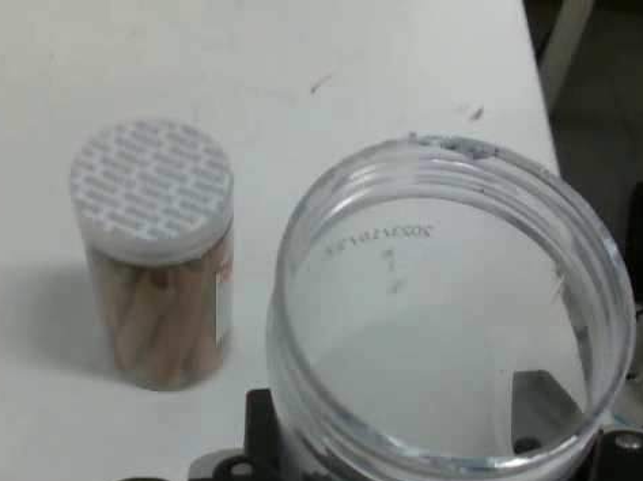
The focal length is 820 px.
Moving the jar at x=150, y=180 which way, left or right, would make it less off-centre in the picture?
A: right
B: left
A
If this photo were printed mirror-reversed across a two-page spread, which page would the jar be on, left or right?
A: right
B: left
A
